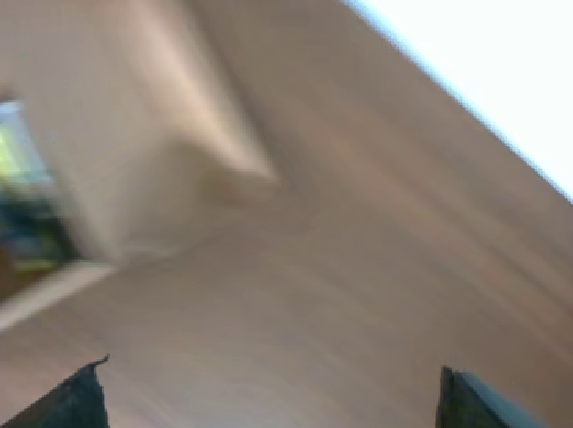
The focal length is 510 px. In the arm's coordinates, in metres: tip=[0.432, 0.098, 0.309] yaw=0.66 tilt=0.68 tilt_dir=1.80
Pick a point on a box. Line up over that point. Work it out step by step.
Box: at (46, 21)
Where the gripper would land: (147, 325)
Offset right in the picture ~ -0.090 m
Offset up in the picture ~ 0.236 m
Picture right, in the arm's axes = (cos(yaw), sin(yaw)) = (cos(0.66), sin(0.66)) = (0.790, 0.613)
Picture up, in the arm's axes = (-sin(yaw), cos(yaw)) = (-0.613, 0.790)
Move = offset right * picture right + offset up * picture up = -0.090 * (0.790, 0.613) + 0.236 * (-0.613, 0.790) = (-0.216, 0.131) m
Target = tip + move = (0.432, 0.098) + (-0.216, 0.131) = (0.216, 0.229) m
Length of the move = sqrt((-0.216)**2 + 0.131**2) = 0.253 m
Lined up before the move (within 0.02 m)? 0.253 >= 0.02, so no
